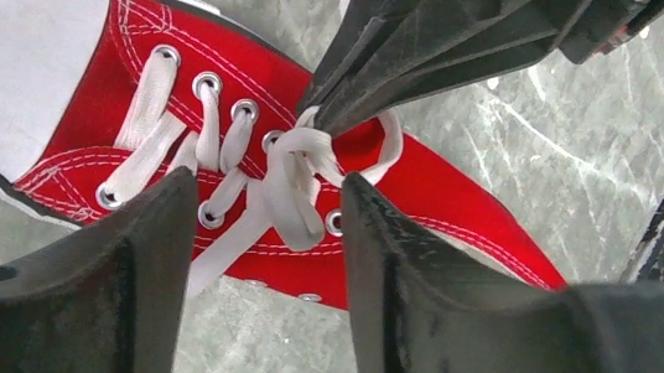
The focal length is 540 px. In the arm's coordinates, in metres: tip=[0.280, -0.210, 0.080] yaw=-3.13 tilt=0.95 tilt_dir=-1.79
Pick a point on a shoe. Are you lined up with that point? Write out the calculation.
Shoe: pixel (84, 79)
Where the gripper would land if lowered vertically: (240, 170)
Error right in the image ≈ -0.050 m
Error up in the image ≈ 0.029 m
Image right, in the arm's axes = (cos(yaw), sin(yaw)) = (cos(-3.13), sin(-3.13)) = (-1.000, -0.012)
Image up, in the arm's axes = (-sin(yaw), cos(yaw)) = (0.012, -1.000)
Move = error right · image right + error up · image up = -0.050 · (-1.000, -0.012) + 0.029 · (0.012, -1.000) = (0.050, -0.028) m
Goal = tip + move = (0.280, -0.210) + (0.050, -0.028) = (0.330, -0.238) m
Length of the move = √(0.050² + (-0.028)²) = 0.057 m
Lined up (within 0.02 m)? 0.057 ≥ 0.02, so no
